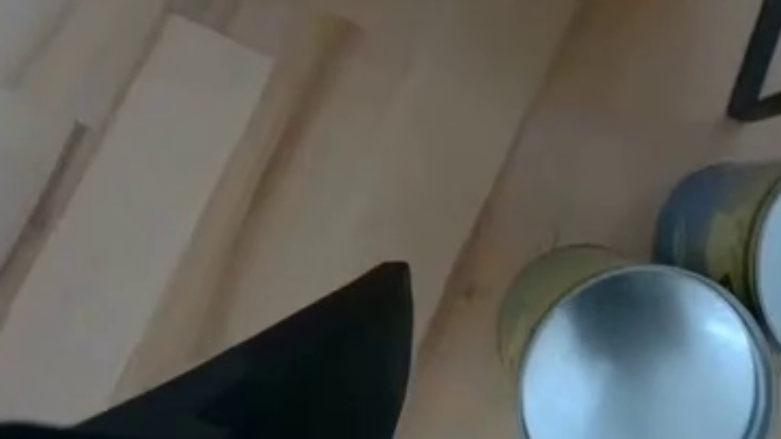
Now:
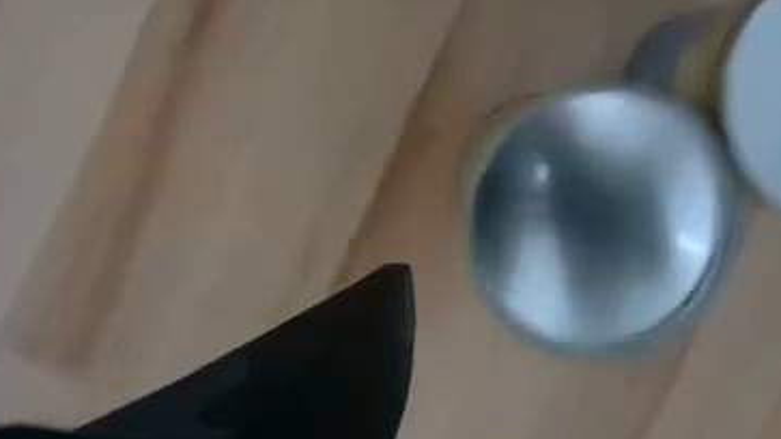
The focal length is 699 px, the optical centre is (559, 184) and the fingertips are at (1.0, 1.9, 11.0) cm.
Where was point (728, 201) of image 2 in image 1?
[764, 374]
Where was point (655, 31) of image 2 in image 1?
[688, 180]
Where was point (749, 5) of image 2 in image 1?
[776, 185]
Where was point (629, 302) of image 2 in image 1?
out of view
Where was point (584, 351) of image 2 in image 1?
out of view
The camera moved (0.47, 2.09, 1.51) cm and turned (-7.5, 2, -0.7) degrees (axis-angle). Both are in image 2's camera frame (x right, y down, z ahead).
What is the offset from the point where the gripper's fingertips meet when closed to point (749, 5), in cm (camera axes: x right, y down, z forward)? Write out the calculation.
In image 1: (776, 185)
Lens distortion: small
Corrected for the turn = (776, 185) rotated by (7.5, -2, 0.7) degrees = (752, 96)
Disparity in y = 96 - 5 = 91 px
Pixels from centre = 96 - 184 = -88 px
Depth = (focal length * move down - pixels from centre * move ahead) / disparity = (699 * 2.09 - (-88) * 1.51) / 91 = (1460.91 - (-132.88)) / 91 = 1593.79 / 91 = 17.5 cm
Right of the camera = (x - centre x) * depth / focal length = (749 - 559) * 17.5 / 699 = 4.8 cm
Down from the camera = (y - centre y) * depth / focal length = (5 - 184) * 17.5 / 699 = -4.5 cm
Offset = (right, down, depth) - fingertips = (4.8, -4.5, 17.5) - (1.0, 1.9, 11.0) = (3.8, -6.4, 6.5) cm
Would the fingertips close on that exact spot? no
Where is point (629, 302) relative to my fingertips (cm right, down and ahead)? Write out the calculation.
In image 1: out of view, so can't triangulate
Estimated depth ~ 17.7 cm
Right of the camera = (x - centre x) * depth / focal length = (629 - 559) * 17.7 / 699 = 1.8 cm
Down from the camera = (y - centre y) * depth / focal length = (302 - 184) * 17.7 / 699 = 3.0 cm
Offset = (right, down, depth) - fingertips = (1.8, 3.0, 17.7) - (1.0, 1.9, 11.0) = (0.8, 1.1, 6.7) cm
Would the fingertips close on that exact spot? no
